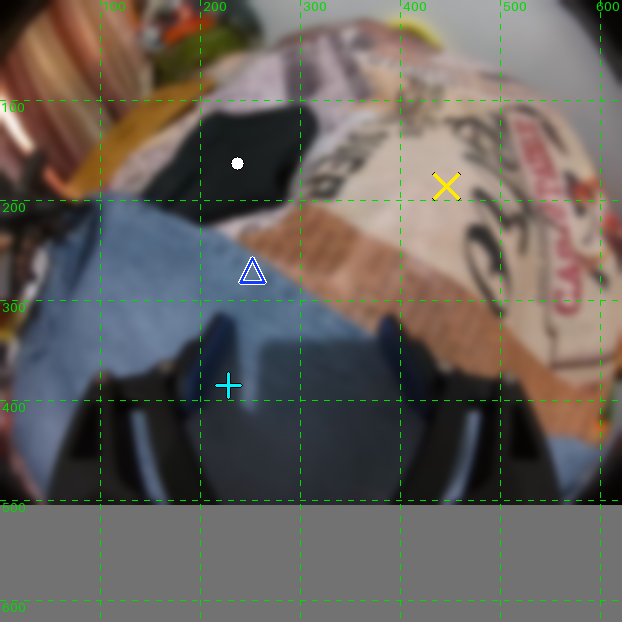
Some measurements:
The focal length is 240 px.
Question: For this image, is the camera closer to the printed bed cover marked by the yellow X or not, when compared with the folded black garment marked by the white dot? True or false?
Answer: True

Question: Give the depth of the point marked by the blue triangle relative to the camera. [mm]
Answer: Around 134 mm

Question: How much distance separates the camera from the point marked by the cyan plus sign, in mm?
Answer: Around 103 mm

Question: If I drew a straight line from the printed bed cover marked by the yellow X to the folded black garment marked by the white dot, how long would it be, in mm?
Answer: Around 210 mm

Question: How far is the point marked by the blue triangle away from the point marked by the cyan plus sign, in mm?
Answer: Around 65 mm

